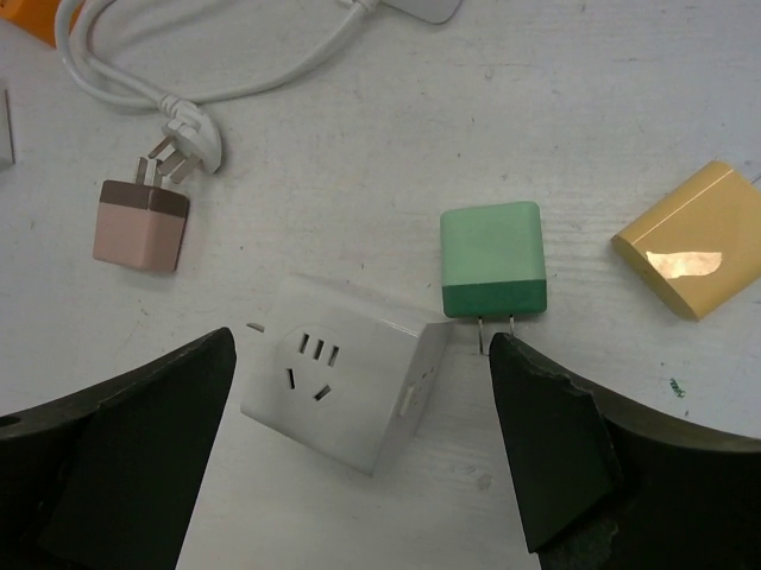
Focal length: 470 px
Query: To crop the small yellow plug at [693, 246] out of this picture while leaving the white square socket block at [341, 385] in, which edge, left or right, should the crop come from?
Result: right
Query: From the camera's angle, does the small yellow plug at [693, 246] head right if it's pushed away from the white square socket block at [341, 385]?
Result: yes
